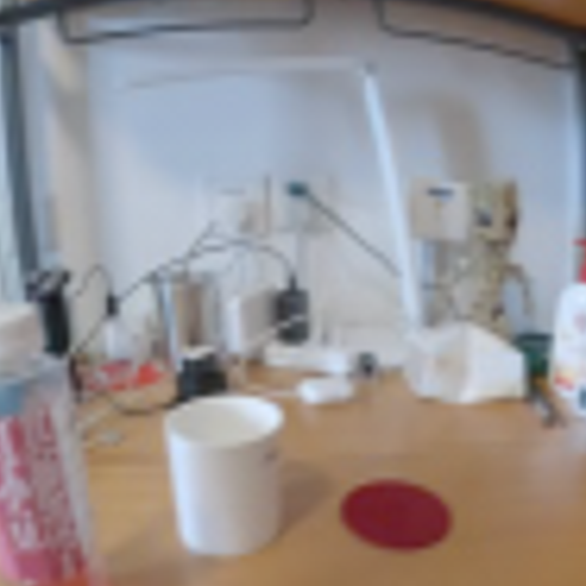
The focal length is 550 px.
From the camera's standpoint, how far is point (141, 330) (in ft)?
2.27

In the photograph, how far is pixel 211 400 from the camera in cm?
37.8

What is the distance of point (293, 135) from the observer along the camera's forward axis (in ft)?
2.40

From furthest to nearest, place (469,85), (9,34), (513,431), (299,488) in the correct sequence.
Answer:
(469,85), (9,34), (513,431), (299,488)

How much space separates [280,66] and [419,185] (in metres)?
0.23

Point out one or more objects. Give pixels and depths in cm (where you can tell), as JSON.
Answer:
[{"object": "white cup", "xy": [229, 475], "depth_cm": 31.3}, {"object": "clear plastic bottle", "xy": [34, 475]}, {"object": "small red disc", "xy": [400, 519], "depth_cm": 37.4}]

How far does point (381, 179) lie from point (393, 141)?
59 millimetres

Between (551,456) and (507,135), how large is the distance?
494mm

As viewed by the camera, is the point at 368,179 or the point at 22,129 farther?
the point at 368,179

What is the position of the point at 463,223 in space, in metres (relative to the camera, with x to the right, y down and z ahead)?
(0.234, -0.106, 0.734)

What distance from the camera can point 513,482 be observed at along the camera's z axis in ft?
1.41

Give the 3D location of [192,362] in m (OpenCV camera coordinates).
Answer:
(-0.103, 0.070, 0.560)

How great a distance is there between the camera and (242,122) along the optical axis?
722 mm

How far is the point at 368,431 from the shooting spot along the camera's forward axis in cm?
51.3

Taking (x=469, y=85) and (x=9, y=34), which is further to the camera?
(x=469, y=85)

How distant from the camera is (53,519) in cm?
21.2

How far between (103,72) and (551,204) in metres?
0.67

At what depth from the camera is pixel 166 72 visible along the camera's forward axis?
60.2 centimetres
